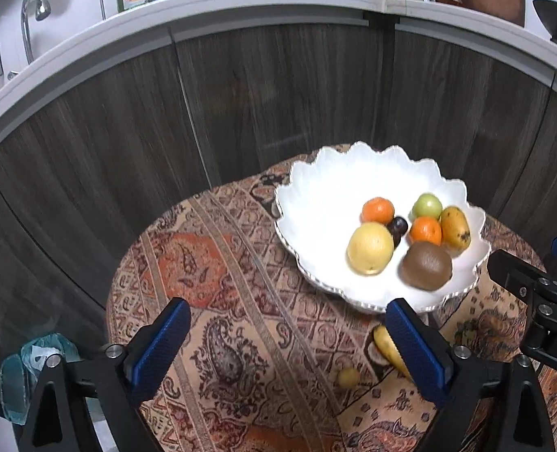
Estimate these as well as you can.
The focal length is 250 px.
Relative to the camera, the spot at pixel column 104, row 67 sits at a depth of 9.6 in.
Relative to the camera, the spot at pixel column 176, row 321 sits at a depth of 3.6 in.
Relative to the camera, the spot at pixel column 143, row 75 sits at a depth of 11.3 in.
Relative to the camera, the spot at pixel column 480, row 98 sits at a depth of 11.5 in.
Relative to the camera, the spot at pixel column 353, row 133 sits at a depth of 22.8 in.
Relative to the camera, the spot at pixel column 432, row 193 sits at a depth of 13.2 in.
